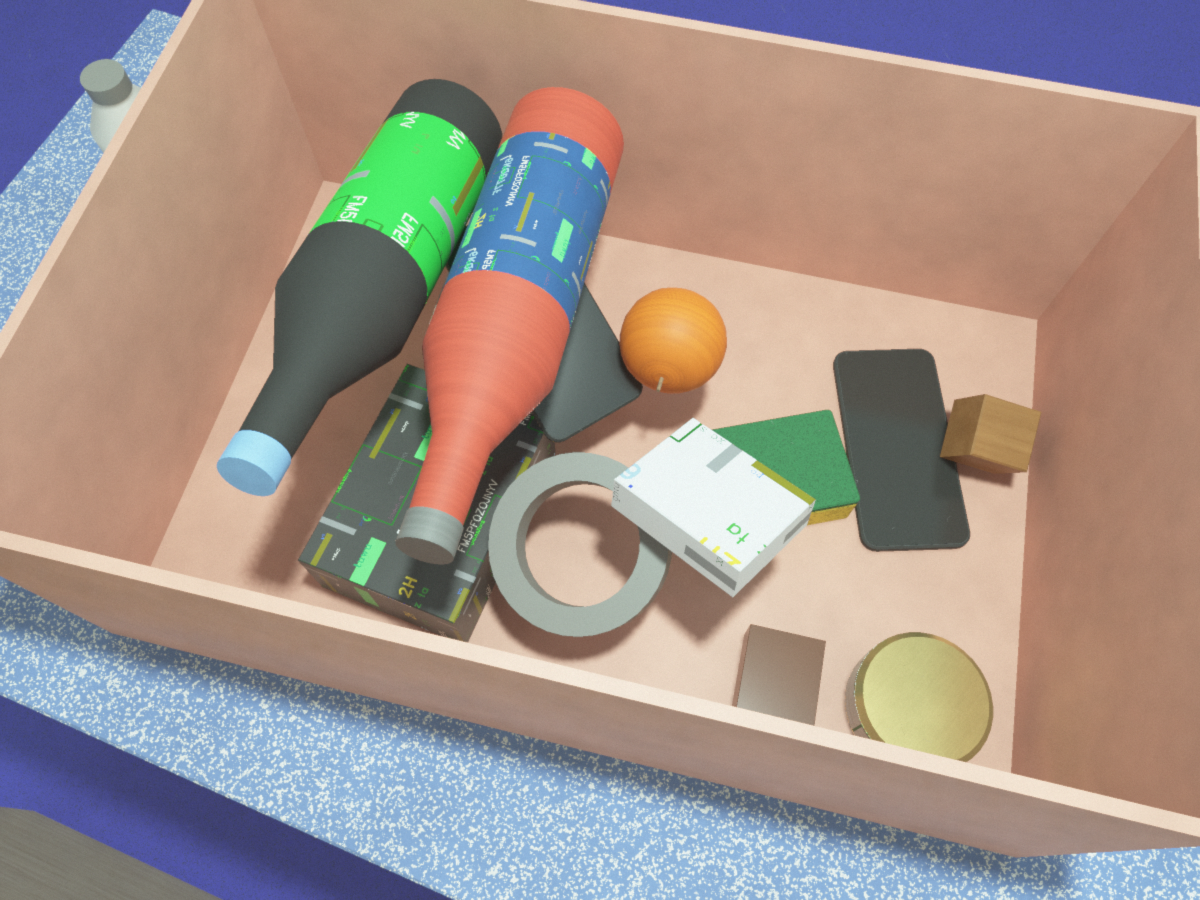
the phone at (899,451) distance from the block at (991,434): 6.6 cm
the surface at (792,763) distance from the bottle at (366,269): 33.3 cm
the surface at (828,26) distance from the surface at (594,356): 133.2 cm
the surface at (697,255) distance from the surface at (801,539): 24.8 cm
